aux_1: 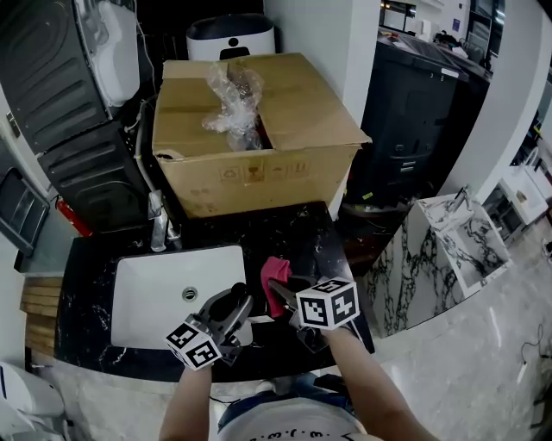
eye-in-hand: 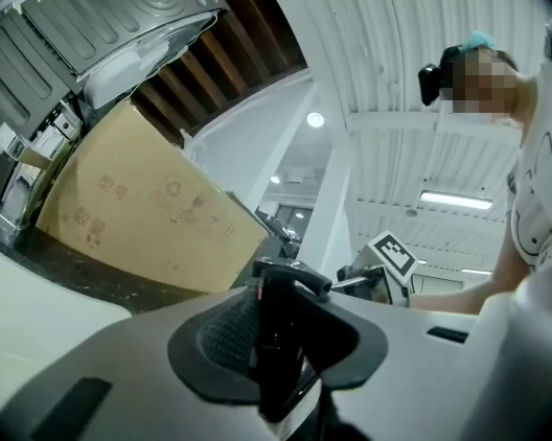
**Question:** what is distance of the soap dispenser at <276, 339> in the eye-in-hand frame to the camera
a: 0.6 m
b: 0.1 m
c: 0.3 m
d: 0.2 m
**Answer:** b

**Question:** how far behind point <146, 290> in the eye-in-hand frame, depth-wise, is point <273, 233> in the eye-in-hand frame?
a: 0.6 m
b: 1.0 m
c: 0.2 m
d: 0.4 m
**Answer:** b

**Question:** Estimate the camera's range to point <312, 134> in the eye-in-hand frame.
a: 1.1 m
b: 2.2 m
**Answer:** b

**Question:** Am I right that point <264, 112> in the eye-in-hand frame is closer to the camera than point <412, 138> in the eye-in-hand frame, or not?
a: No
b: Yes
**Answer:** b

